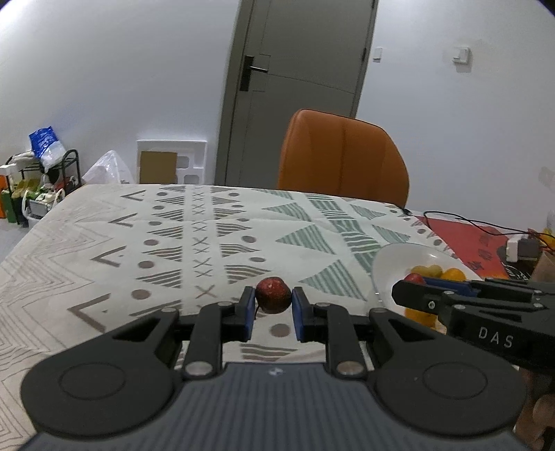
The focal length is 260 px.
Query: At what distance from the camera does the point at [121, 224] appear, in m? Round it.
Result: 0.32
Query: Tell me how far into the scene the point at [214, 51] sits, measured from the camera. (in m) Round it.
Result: 1.25
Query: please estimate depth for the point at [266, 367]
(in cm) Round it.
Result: 6
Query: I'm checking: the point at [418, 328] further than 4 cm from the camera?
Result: Yes.
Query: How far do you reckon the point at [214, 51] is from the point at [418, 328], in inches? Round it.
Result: 66
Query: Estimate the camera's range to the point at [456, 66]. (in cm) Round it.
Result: 76
